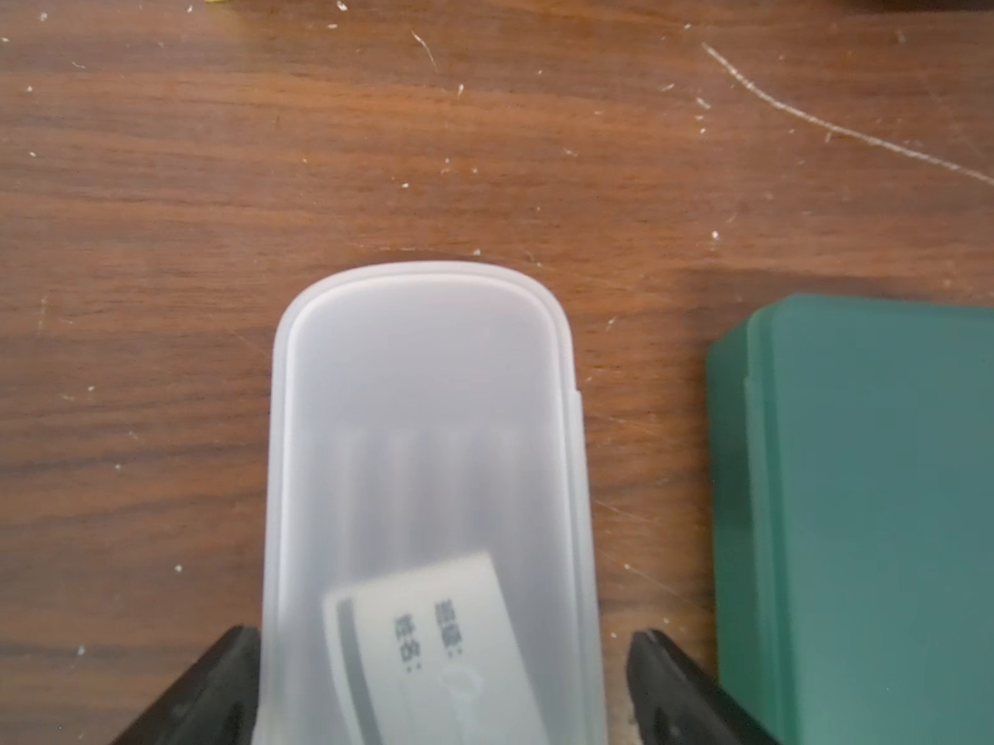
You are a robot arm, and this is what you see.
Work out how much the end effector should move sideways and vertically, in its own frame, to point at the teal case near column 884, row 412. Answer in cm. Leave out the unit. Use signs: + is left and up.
-10.0, 4.0
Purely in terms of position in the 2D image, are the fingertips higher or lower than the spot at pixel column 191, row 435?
lower
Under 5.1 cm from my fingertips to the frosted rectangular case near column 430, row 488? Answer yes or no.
yes
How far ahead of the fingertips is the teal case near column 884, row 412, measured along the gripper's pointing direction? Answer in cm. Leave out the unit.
2.3
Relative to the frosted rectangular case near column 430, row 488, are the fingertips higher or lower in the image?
lower
